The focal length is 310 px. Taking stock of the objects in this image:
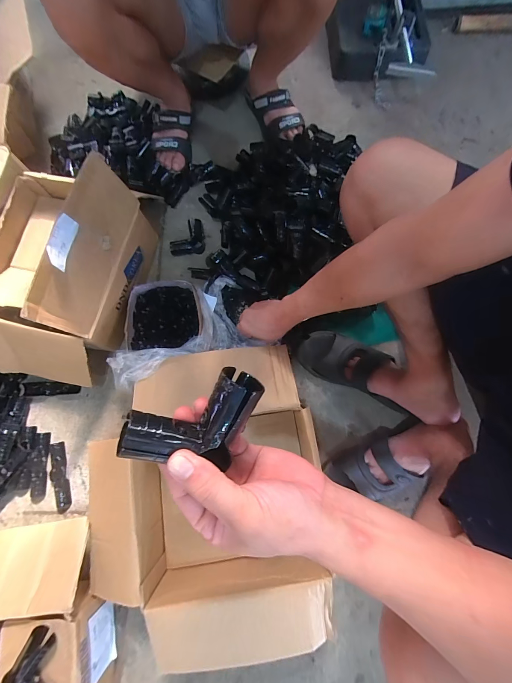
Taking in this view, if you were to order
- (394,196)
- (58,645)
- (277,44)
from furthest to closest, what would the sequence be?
(277,44) > (58,645) > (394,196)

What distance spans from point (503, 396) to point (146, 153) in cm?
92.1

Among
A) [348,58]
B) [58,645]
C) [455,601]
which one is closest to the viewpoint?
[455,601]

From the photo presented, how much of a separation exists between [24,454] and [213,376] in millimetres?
471

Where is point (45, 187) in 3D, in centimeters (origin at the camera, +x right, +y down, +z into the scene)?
(-50.3, -36.7, 73.0)

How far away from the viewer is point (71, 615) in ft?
1.640

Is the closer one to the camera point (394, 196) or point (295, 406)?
point (394, 196)

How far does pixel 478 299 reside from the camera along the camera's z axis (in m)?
0.424

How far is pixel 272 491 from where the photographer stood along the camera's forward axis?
0.717ft

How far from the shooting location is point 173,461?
209 millimetres

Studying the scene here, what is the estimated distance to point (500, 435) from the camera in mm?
419

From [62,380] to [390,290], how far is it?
681 millimetres

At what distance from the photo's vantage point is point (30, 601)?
0.509 m

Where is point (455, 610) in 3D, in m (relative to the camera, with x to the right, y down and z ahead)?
(0.137, 0.185, 0.210)

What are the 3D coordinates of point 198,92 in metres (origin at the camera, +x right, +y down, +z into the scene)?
(-0.163, -0.712, 0.877)

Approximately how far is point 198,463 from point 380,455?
50.3cm

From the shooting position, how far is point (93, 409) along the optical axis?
692mm

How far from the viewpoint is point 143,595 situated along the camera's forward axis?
0.492 metres

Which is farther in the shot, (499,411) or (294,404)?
(294,404)

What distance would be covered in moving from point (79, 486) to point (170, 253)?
1.882 feet

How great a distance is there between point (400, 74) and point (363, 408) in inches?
33.40

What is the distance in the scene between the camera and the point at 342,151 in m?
0.778
